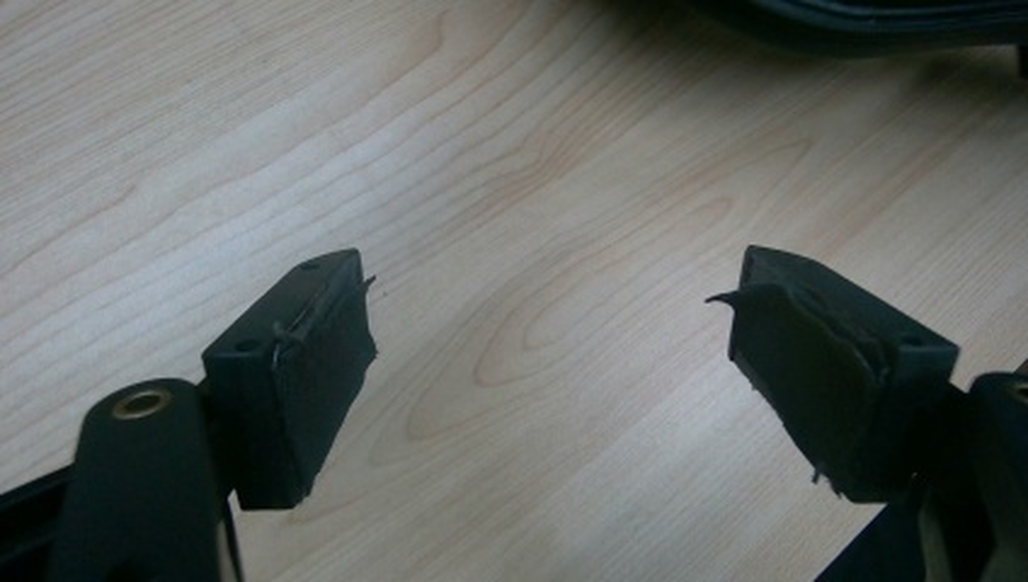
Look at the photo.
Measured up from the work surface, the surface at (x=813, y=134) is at 0.0 cm.
